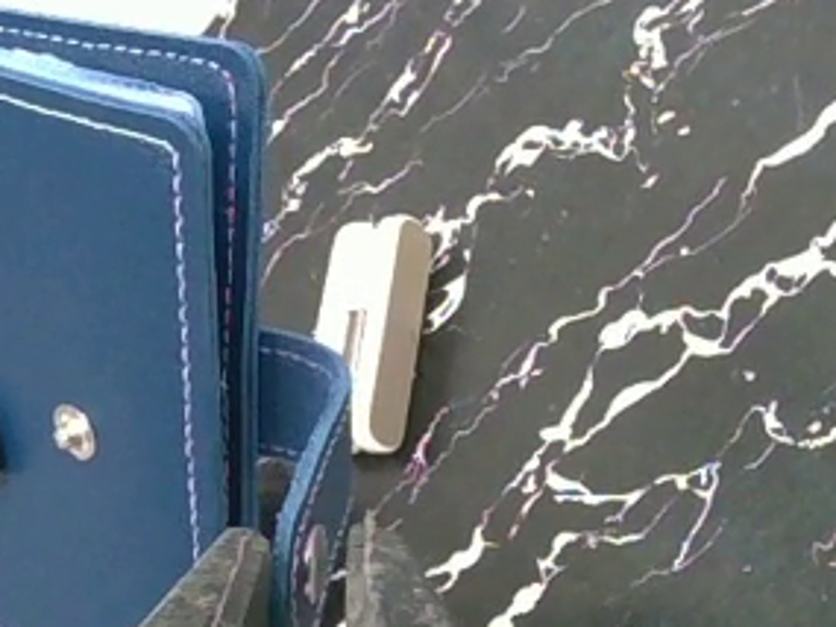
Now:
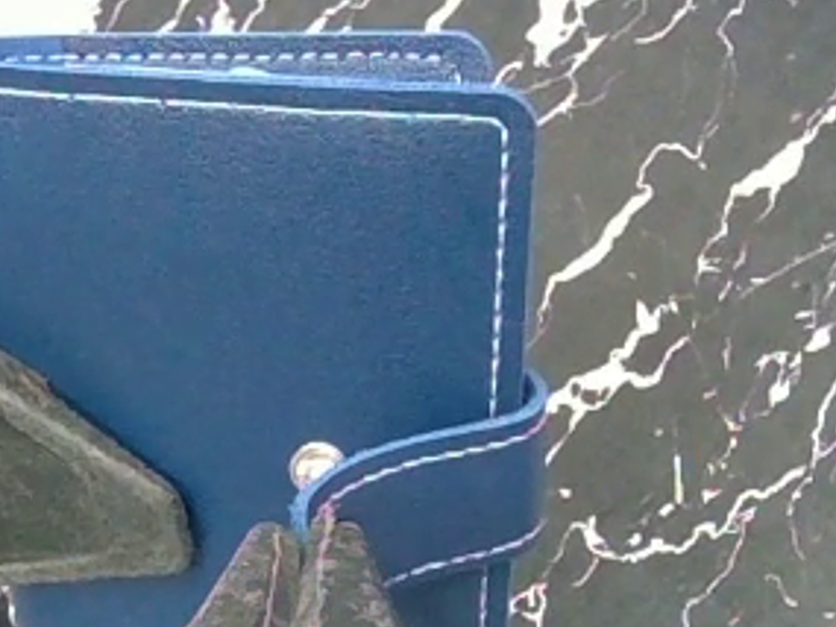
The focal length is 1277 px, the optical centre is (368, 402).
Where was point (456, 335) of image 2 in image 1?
moved
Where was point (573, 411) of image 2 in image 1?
[766, 296]
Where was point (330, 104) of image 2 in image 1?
moved
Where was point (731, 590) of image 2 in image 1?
out of view
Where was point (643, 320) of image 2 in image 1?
out of view
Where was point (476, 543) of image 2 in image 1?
moved
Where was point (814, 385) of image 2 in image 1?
out of view
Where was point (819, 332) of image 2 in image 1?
out of view
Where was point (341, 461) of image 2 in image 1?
moved
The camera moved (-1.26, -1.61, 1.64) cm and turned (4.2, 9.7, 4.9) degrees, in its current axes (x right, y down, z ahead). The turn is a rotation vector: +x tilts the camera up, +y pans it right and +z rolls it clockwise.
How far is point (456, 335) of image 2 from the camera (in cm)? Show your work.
Same point in image 1: it moved, so can't triangulate
Depth by eye ≈ 15.6 cm
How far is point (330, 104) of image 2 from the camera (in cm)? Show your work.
Same point in image 1: it moved, so can't triangulate
Depth by eye ≈ 14.8 cm
